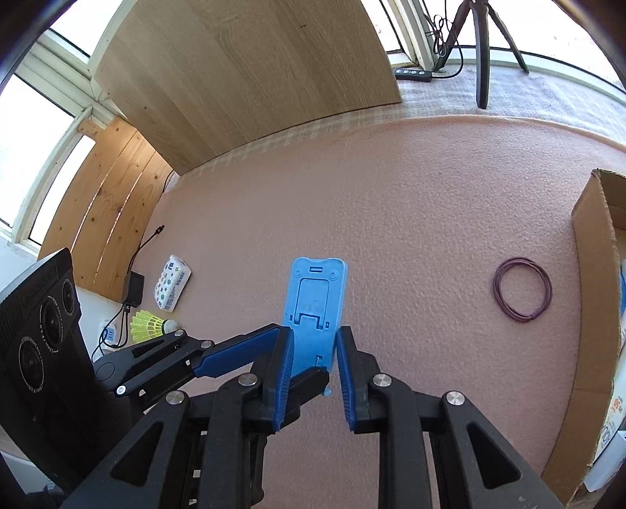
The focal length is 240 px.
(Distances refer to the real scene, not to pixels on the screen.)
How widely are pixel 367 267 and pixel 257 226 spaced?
15.4 centimetres

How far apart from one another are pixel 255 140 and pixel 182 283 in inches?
10.98

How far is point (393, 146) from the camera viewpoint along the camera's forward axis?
0.763 feet

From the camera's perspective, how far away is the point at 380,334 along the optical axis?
17.7 cm

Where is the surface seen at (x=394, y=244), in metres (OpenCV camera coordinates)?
(0.068, -0.023, 0.196)

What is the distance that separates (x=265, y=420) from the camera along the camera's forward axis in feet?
0.21

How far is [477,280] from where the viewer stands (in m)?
0.15

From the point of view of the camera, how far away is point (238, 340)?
12.6 cm

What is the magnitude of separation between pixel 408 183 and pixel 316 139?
0.522 ft

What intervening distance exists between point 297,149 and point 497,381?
35.1 cm

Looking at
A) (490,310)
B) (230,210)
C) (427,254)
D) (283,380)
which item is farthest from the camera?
(230,210)

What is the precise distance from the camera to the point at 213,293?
11.31 inches

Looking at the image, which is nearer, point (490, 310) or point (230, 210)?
point (490, 310)

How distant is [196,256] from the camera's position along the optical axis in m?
0.34

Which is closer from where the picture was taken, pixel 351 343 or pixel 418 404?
pixel 418 404

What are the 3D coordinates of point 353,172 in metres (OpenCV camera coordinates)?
(0.043, -0.108, 0.246)

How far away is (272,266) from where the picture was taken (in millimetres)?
253
